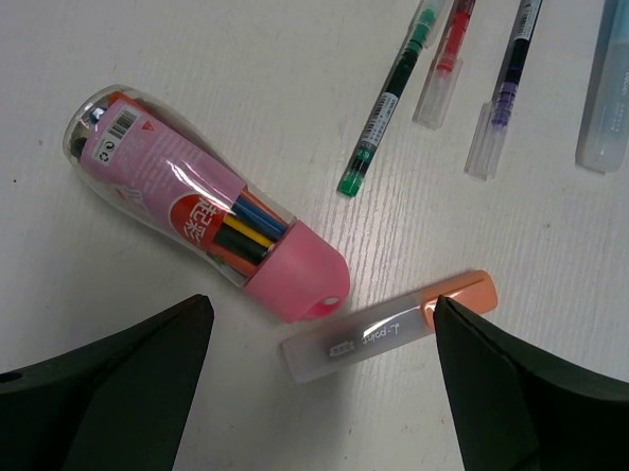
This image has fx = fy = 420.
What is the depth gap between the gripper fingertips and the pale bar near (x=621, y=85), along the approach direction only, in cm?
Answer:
15
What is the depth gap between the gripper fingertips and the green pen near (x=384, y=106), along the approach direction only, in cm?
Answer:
12
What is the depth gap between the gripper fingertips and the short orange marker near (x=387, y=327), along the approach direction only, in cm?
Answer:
3
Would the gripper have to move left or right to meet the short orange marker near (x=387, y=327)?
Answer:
right
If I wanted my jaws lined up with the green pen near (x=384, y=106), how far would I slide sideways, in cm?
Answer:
right: 3
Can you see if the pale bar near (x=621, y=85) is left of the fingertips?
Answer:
nope
